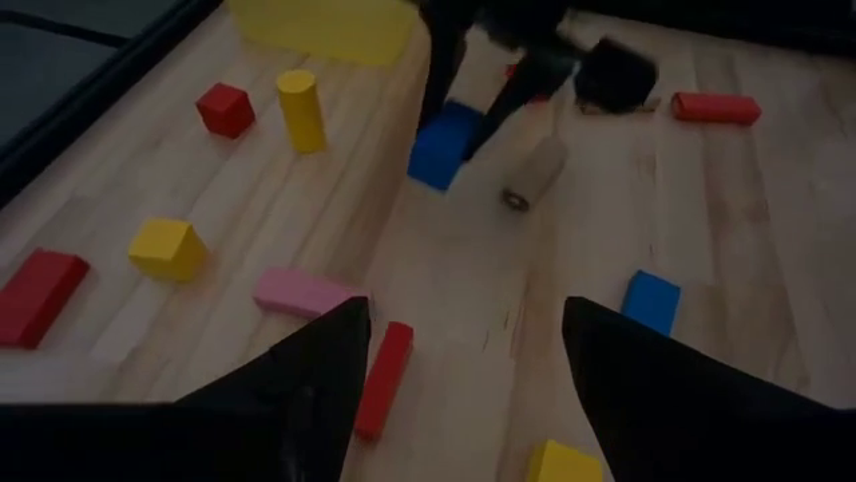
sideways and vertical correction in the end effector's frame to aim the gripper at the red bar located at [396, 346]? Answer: The gripper should go 30 mm left and 82 mm down.
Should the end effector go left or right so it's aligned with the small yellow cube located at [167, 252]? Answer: Confirmed: left.
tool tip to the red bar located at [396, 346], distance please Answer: It measures 144 mm.
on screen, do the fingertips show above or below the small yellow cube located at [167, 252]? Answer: The fingertips appear below the small yellow cube located at [167, 252] in the image.
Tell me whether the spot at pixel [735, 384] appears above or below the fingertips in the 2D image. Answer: In the 2D image, the spot at pixel [735, 384] is below the fingertips.
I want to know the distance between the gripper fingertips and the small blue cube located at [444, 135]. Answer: Approximately 180 mm.
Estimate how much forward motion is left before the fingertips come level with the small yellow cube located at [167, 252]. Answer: 155 mm more.
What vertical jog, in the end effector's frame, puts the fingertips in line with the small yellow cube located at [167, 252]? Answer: It's 41 mm down.
